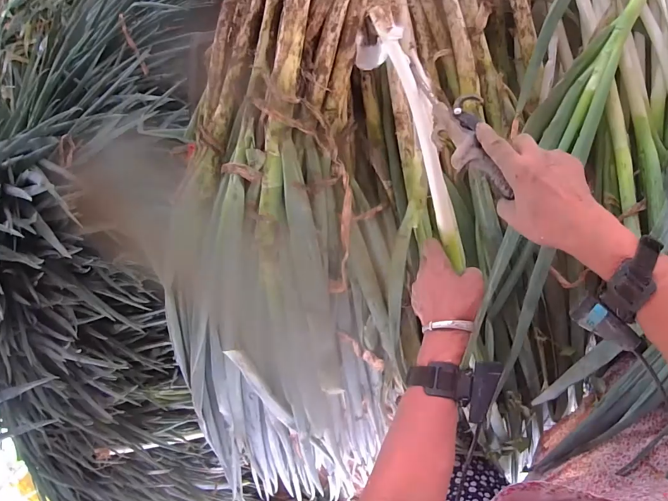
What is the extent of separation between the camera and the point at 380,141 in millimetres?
533

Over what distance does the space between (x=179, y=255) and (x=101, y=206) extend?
0.44m

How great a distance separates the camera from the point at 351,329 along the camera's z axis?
1.914 feet

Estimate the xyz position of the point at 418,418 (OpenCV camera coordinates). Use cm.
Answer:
(7.4, 16.3, 34.8)

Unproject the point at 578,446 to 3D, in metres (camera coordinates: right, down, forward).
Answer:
(0.350, 0.311, 0.452)

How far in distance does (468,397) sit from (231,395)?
0.38m

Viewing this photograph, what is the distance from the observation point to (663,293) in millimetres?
220

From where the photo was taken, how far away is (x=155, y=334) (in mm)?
987

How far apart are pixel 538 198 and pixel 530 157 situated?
4.0cm

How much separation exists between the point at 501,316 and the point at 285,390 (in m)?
0.33

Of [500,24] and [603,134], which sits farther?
[500,24]

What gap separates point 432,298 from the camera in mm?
418

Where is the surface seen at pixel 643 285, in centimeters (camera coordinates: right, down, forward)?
(23.5, 3.0, 23.1)

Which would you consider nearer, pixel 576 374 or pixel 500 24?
pixel 576 374

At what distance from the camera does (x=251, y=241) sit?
49.9cm

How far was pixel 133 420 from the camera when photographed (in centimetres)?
86.6

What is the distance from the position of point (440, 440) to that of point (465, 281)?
177 millimetres

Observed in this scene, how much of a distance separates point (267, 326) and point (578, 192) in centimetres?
41.3

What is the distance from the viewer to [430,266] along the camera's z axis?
0.43 metres

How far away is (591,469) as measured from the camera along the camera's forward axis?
1.323 feet
